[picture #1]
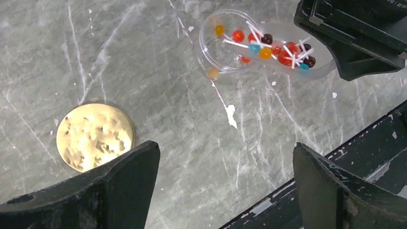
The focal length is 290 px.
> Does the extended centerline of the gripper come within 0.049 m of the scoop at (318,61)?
No
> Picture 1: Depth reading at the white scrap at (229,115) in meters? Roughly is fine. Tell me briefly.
About 0.40 m.
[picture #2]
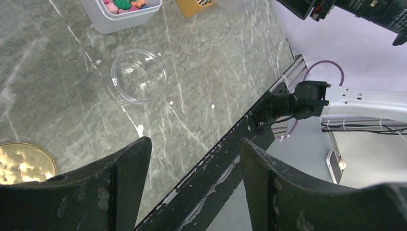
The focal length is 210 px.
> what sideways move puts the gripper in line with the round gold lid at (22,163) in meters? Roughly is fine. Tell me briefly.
From here, 0.22 m to the left.
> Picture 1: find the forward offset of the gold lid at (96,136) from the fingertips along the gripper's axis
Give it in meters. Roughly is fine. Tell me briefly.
About 0.11 m along the axis.
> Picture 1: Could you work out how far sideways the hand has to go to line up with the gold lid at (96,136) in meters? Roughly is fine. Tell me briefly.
0.16 m to the left, more or less.
